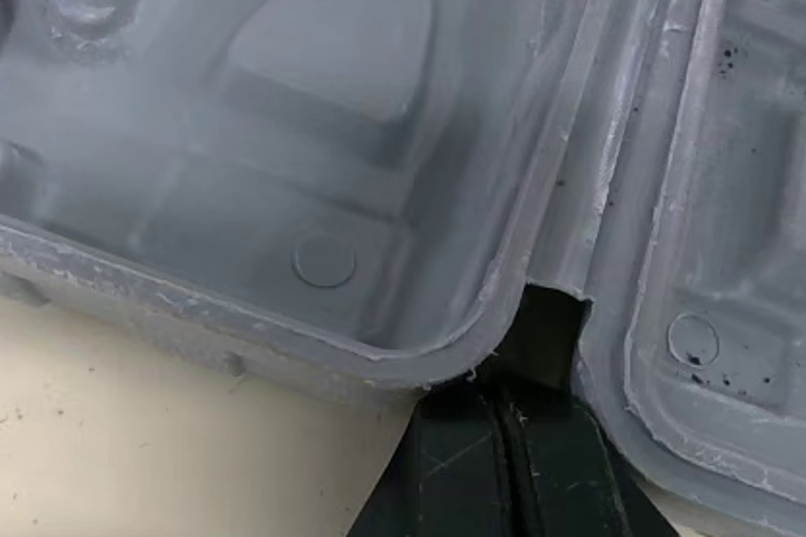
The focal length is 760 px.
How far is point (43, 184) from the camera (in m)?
0.094
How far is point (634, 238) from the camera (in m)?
0.089
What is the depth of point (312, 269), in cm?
9.6
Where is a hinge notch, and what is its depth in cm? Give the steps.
Location: (553, 313)
Opposite edges: (523, 377), (547, 289)
Apparent size = √((547 - 523)² + (377 - 289)²) = 91 px
Real size ≈ 1.1 cm
Distance from the camera = focal length × real size / apparent size = 760 × 1.1 / 91 = 9.2 cm
